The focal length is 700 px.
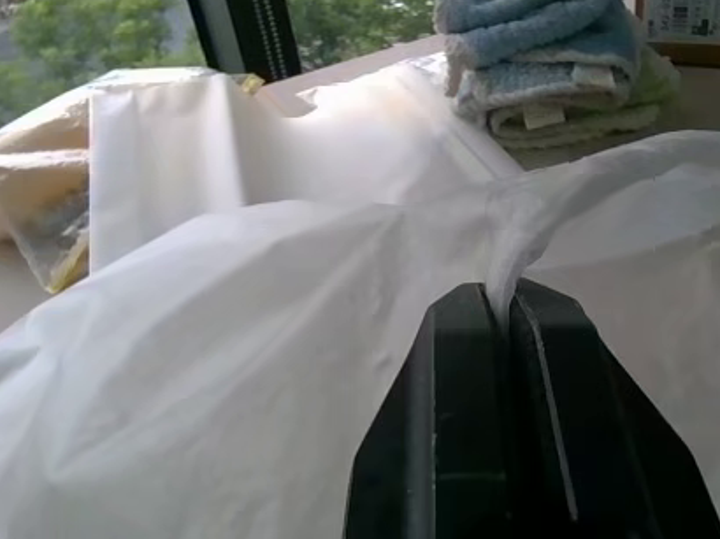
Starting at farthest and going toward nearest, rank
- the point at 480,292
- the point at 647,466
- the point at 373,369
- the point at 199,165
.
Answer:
1. the point at 199,165
2. the point at 373,369
3. the point at 480,292
4. the point at 647,466

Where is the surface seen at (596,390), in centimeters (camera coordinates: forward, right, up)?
(6.7, 2.3, -1.2)

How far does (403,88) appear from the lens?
1.543ft

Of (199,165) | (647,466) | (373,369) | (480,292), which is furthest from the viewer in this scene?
(199,165)

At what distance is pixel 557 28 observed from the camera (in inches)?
15.46

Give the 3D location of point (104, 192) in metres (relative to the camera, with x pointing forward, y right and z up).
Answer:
(0.368, -0.128, 0.040)

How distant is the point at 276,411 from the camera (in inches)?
5.15

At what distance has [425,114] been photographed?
0.437 metres

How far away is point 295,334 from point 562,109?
0.316m

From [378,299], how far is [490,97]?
0.977 feet

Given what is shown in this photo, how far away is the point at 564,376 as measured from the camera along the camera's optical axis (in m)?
0.068

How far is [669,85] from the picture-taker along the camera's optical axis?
42.7cm

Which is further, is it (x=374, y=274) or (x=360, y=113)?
(x=360, y=113)

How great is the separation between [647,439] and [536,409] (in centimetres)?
1.0

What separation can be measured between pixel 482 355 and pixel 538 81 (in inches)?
14.00

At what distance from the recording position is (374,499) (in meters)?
0.061

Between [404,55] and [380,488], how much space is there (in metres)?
0.532

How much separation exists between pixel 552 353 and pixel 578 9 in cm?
37.3

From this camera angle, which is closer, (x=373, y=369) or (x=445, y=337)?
(x=445, y=337)

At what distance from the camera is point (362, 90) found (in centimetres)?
48.8

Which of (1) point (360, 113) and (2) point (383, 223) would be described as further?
(1) point (360, 113)

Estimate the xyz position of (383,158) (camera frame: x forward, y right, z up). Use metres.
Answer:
(0.410, 0.015, 0.065)

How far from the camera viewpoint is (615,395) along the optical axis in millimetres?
66
